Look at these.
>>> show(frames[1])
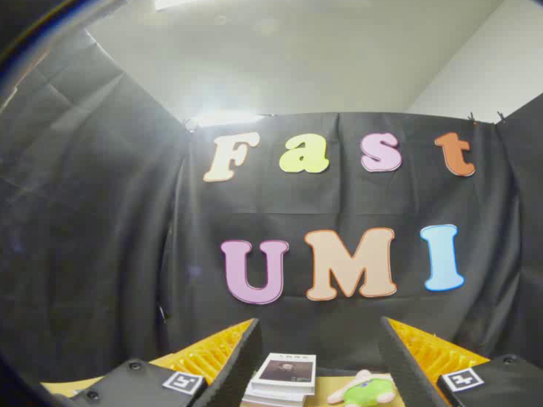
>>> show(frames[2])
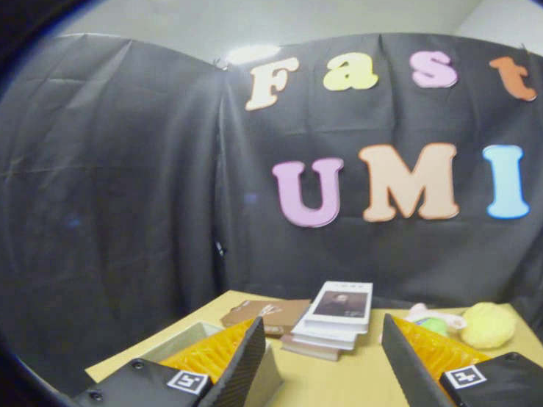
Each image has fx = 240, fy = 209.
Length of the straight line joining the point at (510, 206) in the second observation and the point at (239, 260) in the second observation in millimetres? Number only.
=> 1268
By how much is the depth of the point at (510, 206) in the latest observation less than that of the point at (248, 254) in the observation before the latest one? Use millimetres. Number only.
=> 507
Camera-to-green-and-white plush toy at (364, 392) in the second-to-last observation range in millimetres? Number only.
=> 370
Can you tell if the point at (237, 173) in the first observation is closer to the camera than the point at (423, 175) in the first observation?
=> No.
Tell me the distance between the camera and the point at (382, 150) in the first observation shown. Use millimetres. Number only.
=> 1106
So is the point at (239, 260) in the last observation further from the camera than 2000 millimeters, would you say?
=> No.
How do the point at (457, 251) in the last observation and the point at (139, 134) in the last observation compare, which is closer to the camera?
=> point at (457, 251) in the last observation
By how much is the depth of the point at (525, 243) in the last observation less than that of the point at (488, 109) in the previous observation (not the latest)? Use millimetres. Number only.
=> 394
